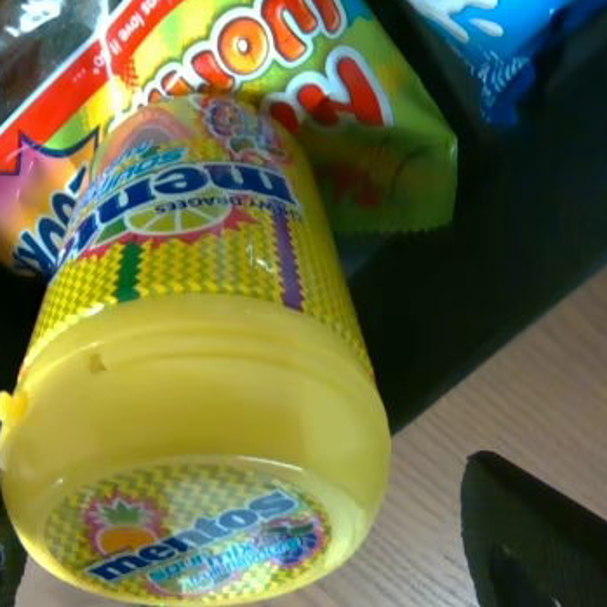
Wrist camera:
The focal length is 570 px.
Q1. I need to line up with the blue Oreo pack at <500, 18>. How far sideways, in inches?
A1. From here, 2.0in right.

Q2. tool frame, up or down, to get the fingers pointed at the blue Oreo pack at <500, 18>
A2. The gripper should go up.

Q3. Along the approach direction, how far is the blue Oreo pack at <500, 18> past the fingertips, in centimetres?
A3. About 5.2cm.

